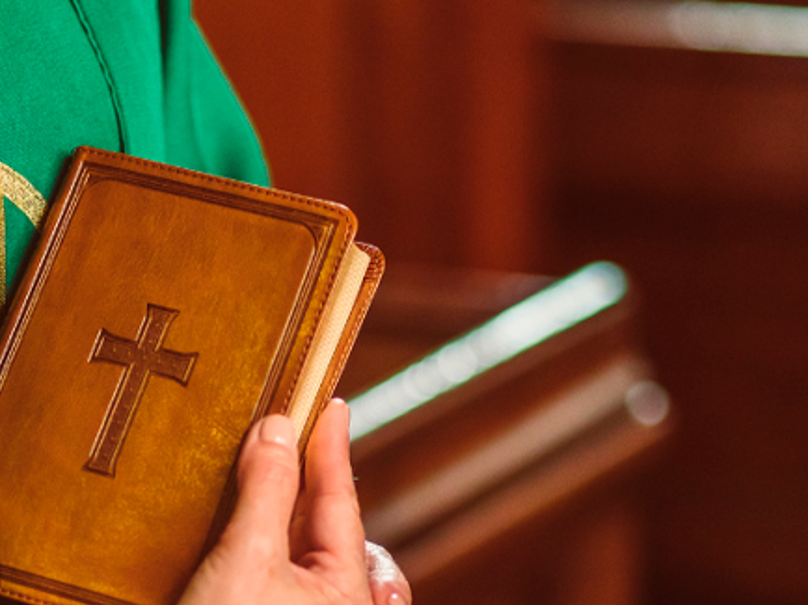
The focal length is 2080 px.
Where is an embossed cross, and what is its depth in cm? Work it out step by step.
Location: (134, 378)
Edges: (95, 471), (166, 308)
Apparent span = sqrt((166 - 95)^2 + (471 - 308)^2) = 178 px
Actual span ≈ 5.8 cm
Distance = focal length * actual span / apparent span = 2080 * 5.8 / 178 = 67.8 cm
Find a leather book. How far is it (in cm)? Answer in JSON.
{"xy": [146, 384], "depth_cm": 67.9}
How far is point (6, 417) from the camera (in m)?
0.69
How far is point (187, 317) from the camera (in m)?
0.69
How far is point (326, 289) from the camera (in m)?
0.67
